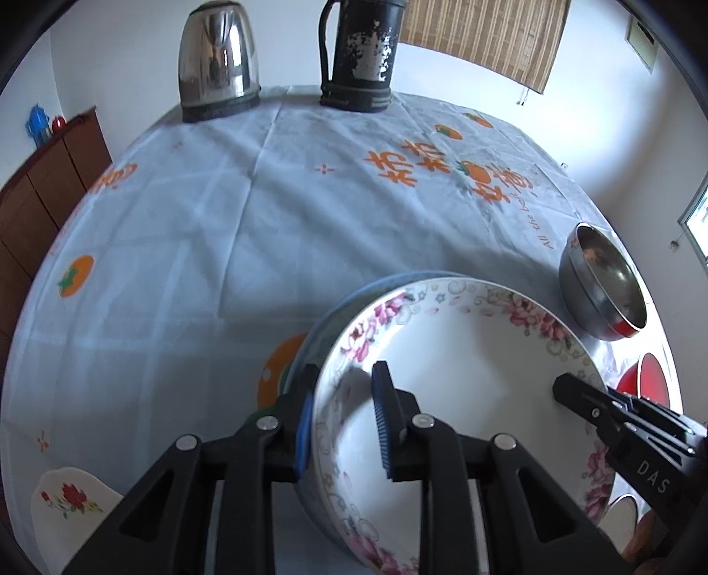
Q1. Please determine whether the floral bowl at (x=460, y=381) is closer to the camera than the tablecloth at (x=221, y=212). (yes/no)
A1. Yes.

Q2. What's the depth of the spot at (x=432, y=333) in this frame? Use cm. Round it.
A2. 16 centimeters.

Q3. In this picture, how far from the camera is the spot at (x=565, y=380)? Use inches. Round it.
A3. 5 inches.

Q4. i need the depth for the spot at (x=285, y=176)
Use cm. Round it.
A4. 26 centimeters.

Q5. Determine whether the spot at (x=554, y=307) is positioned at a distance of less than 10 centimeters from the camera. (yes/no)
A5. No.

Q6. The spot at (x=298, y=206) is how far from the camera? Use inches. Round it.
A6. 9 inches.

